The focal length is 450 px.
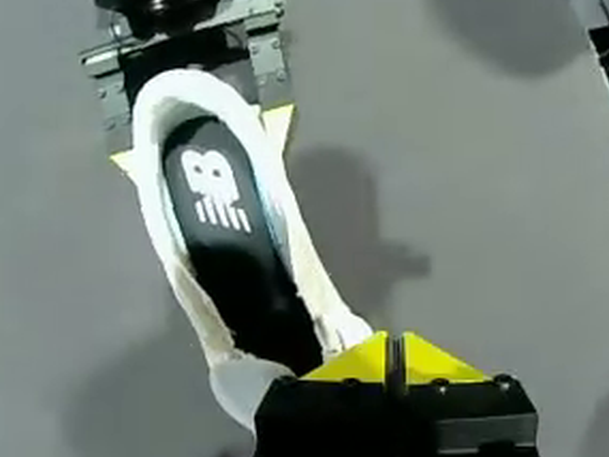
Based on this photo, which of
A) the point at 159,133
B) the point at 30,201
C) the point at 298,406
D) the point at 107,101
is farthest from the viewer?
the point at 30,201

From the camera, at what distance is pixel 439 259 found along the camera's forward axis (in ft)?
1.075

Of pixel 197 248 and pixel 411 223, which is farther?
pixel 411 223

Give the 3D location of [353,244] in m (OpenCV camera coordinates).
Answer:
(0.035, 0.012, 0.326)

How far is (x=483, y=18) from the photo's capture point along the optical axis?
0.329 metres

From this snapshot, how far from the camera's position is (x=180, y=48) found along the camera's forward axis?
31.2cm

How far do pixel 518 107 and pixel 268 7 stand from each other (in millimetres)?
219

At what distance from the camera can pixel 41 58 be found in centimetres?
31.6

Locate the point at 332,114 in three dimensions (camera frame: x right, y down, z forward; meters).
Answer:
(0.019, -0.084, 0.326)

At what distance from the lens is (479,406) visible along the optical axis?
0.078 m

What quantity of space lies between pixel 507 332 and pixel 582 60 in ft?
0.832

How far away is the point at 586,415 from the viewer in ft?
1.084

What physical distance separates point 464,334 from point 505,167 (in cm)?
13.7

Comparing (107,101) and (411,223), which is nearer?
(107,101)

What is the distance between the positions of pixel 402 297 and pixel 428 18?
22.3cm

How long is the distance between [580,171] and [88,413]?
1.506ft

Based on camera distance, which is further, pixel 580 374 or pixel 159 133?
pixel 580 374

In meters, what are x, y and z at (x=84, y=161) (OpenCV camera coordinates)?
(-0.173, -0.045, 0.318)

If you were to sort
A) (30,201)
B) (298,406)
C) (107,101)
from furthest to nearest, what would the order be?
(30,201) → (107,101) → (298,406)

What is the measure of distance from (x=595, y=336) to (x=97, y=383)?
41.7cm

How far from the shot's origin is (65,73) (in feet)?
1.040

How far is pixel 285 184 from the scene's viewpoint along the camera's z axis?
236mm

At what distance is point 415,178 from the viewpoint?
0.328m
